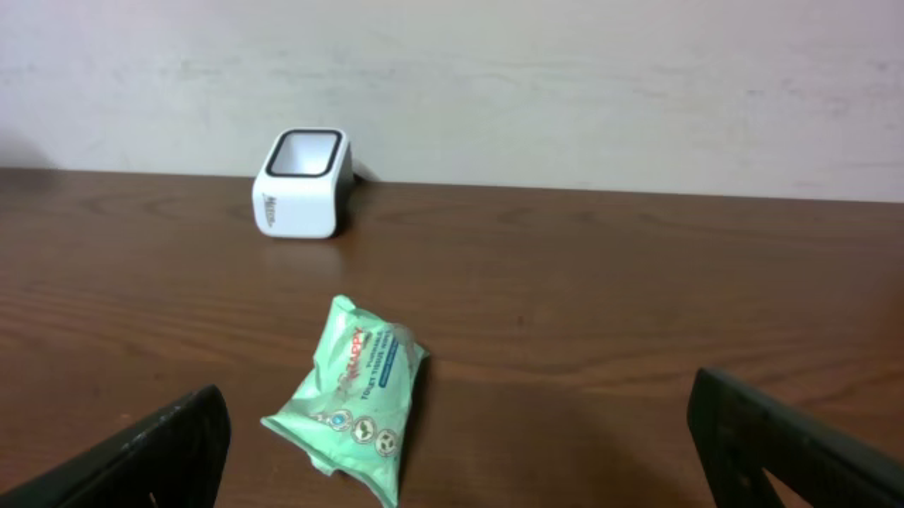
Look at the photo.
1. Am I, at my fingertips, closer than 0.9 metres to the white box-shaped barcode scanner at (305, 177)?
Yes.
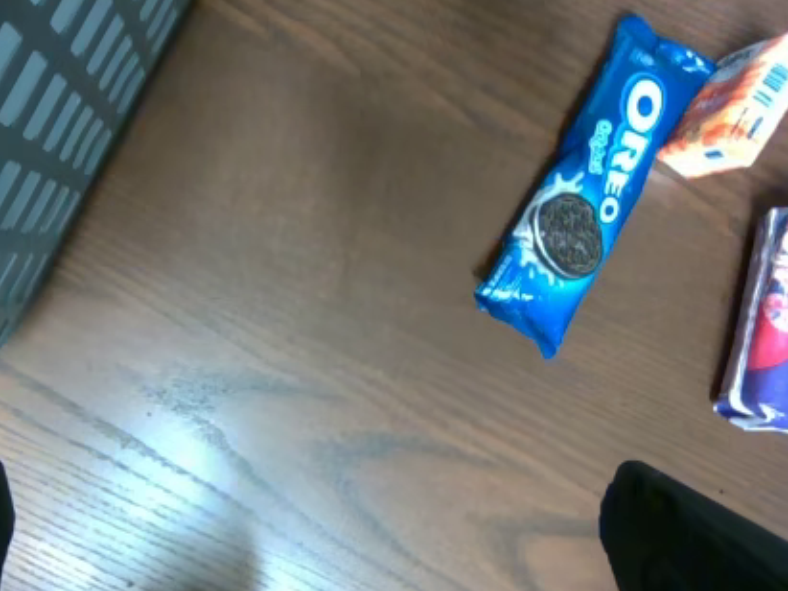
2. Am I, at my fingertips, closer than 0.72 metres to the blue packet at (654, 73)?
Yes.
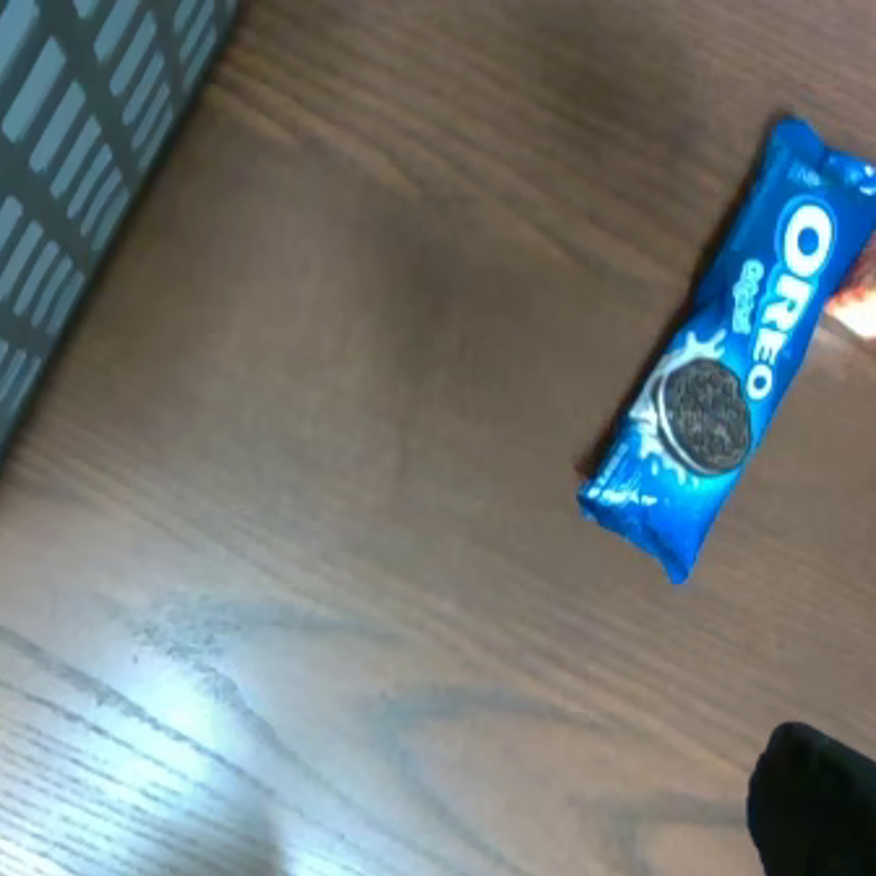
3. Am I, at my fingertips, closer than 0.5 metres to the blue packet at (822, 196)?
Yes.
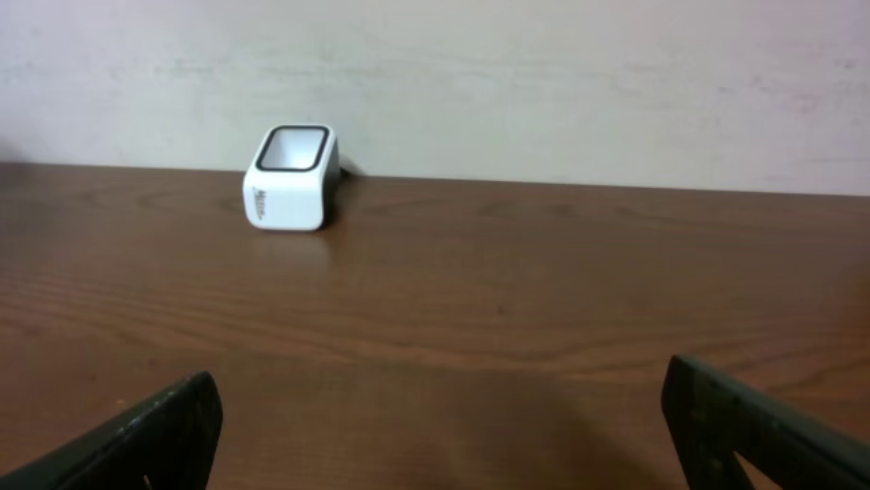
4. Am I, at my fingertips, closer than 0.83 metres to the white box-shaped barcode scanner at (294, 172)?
Yes.
